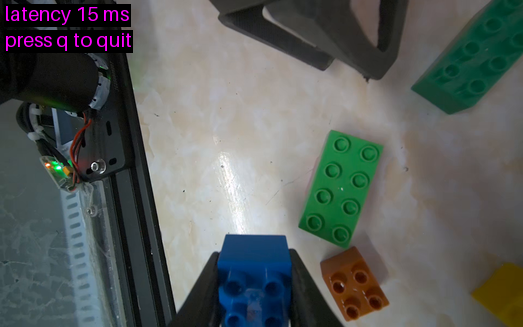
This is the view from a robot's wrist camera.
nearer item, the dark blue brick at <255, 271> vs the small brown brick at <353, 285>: The dark blue brick.
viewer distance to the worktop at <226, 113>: 18.2 centimetres.
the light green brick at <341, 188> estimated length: 6.8 centimetres.
